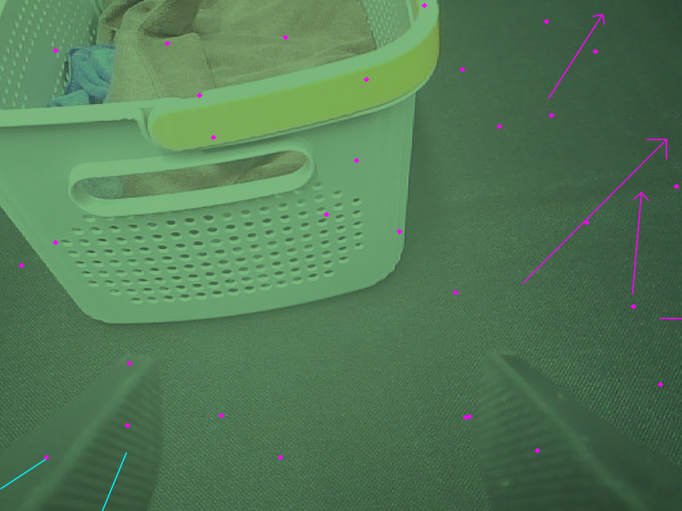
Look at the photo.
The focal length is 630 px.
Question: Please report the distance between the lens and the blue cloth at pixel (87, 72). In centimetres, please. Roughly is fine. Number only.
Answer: 48

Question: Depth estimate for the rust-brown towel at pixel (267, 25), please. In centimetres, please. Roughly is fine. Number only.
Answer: 52

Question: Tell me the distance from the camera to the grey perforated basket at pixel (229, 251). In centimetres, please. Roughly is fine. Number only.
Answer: 37

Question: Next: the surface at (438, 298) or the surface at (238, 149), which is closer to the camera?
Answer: surface at (238, 149)

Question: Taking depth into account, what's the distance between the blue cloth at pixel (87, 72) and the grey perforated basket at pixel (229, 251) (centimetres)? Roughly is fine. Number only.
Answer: 22

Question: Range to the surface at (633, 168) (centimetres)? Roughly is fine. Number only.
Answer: 49

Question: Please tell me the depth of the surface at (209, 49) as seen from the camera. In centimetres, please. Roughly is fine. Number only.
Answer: 51

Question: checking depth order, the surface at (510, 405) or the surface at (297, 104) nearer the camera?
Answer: surface at (510, 405)

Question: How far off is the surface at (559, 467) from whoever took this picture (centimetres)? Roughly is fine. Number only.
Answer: 9

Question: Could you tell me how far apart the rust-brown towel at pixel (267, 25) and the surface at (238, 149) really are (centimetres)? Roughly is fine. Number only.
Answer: 27

